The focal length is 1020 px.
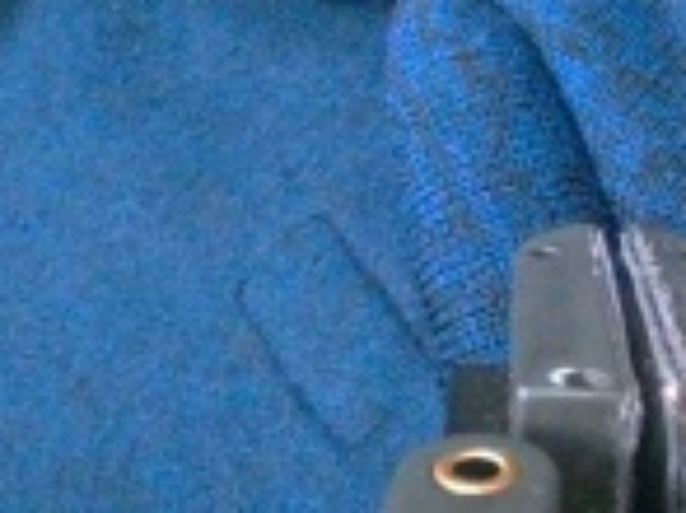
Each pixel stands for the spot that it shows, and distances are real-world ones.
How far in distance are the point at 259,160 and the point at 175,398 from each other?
0.128ft

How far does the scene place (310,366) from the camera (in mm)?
128

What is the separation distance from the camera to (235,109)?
6.64 inches

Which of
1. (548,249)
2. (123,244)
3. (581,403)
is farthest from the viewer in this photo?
(123,244)

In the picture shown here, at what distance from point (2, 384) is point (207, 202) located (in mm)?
44

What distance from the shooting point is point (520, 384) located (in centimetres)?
7.3

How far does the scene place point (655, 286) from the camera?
84mm

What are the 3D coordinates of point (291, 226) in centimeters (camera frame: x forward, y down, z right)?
(14.7, -0.4, -0.7)

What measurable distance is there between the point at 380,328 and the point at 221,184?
0.050m

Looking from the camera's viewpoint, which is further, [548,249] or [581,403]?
[548,249]

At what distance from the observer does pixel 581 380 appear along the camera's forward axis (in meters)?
0.073

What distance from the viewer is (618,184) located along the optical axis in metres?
0.100

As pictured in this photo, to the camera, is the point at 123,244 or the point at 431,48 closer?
the point at 431,48

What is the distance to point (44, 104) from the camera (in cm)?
19.4

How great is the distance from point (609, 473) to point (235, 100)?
11.3cm

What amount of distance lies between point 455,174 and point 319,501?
3.9cm

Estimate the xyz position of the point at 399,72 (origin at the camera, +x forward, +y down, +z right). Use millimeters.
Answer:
(129, -23, 7)

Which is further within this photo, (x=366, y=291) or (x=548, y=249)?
(x=366, y=291)

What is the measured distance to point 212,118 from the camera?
171 mm

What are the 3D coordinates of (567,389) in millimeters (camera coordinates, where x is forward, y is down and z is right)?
(71, 9, 16)

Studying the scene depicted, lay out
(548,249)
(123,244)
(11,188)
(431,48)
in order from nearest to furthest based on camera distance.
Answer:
(548,249) < (431,48) < (123,244) < (11,188)

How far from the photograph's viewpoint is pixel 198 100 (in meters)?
0.174

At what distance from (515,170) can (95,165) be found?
0.095 metres
